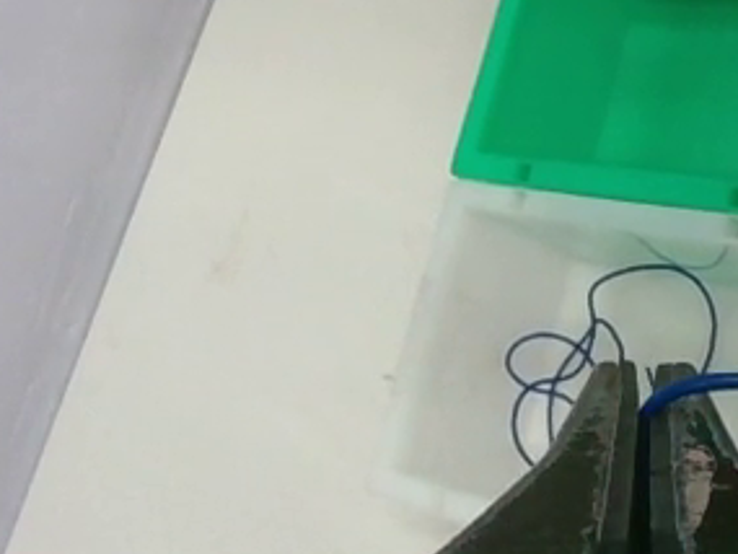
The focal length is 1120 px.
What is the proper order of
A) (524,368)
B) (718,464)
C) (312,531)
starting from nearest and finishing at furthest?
1. (718,464)
2. (524,368)
3. (312,531)

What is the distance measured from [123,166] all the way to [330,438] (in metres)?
0.242

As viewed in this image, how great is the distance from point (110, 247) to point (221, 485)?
0.596 feet

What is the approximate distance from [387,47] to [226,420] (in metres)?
0.205

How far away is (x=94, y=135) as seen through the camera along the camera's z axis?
0.695 m

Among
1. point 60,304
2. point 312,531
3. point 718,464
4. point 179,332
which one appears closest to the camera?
point 718,464

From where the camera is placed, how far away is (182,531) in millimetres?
602

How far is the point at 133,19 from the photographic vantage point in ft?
2.277

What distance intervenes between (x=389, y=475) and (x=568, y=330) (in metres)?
0.101

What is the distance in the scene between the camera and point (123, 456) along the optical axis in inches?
25.40

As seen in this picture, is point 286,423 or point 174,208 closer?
point 286,423

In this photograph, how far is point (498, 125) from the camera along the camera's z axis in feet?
1.419

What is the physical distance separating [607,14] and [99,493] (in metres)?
0.375

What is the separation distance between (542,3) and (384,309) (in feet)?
0.569

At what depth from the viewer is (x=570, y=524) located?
90 millimetres

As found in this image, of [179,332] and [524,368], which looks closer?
[524,368]

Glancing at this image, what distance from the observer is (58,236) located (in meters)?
0.696

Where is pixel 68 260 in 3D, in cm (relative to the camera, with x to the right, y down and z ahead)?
(-16.4, -1.0, 70.3)

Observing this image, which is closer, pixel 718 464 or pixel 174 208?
pixel 718 464

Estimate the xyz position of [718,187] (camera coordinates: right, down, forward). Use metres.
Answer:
(0.113, -0.029, 0.351)

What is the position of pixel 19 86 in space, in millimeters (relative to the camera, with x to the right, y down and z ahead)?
(-179, -103, 662)

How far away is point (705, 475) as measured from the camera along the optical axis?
98mm

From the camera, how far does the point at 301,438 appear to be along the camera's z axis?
0.561m
